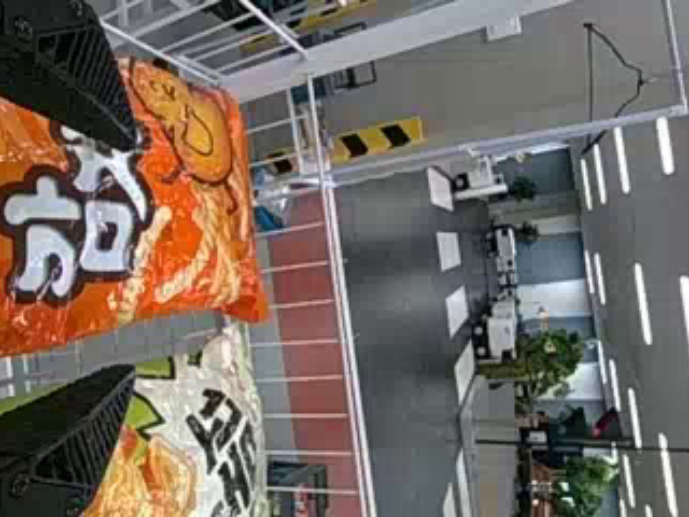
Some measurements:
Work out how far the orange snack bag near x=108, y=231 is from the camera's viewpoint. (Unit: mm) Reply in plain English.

About 200 millimeters from the camera.

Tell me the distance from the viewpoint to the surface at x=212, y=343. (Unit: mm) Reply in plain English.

306 millimeters from the camera.

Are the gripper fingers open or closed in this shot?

The gripper fingers are spread open.

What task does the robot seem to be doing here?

Picking or placing snack bags

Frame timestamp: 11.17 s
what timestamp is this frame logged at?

11.17 s

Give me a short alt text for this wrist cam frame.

Gripper beside snack bags and a white wire rack

